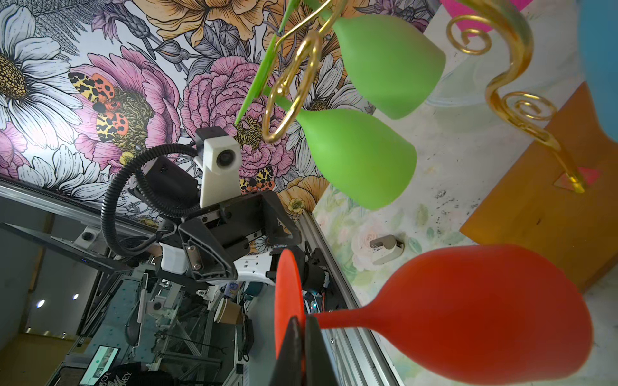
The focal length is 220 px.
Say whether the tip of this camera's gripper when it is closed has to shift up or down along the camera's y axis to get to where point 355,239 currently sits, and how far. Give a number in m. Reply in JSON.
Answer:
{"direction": "down", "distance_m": 0.027}

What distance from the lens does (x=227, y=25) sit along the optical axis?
55.2 centimetres

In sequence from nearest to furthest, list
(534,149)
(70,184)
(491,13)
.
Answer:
1. (491,13)
2. (534,149)
3. (70,184)

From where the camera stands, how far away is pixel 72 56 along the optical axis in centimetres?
51.2

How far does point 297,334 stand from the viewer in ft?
0.262

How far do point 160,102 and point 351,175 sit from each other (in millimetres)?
616

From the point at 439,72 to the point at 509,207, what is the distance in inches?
7.05

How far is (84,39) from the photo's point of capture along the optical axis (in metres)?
0.504

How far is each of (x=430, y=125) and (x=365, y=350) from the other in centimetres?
43.2

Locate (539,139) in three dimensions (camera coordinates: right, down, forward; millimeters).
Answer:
(225, -59, 206)

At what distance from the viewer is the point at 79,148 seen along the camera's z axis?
1.927 ft

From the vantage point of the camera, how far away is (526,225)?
0.815 ft

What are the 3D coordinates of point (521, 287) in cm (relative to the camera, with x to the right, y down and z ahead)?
(12.2, 4.3, 12.1)

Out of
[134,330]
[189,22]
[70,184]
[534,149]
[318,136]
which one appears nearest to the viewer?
[318,136]

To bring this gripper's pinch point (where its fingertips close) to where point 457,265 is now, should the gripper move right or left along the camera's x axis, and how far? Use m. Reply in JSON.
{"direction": "right", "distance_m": 0.092}

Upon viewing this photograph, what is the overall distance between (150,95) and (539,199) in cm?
79.7

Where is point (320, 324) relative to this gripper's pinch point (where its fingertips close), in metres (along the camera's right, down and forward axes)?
(0.010, 0.006, 0.015)

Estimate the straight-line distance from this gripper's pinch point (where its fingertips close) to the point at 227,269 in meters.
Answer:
0.123

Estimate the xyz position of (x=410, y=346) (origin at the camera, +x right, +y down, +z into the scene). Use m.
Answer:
(0.057, 0.070, 0.113)

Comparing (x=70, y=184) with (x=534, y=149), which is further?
(x=70, y=184)

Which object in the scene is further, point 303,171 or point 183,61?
point 303,171

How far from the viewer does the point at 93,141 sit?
58.7cm

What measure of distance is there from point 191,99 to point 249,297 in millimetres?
691

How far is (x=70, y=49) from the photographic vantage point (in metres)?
0.506

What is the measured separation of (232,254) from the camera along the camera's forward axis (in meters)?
0.263

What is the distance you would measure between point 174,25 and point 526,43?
0.681 m

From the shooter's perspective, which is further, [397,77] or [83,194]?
[83,194]
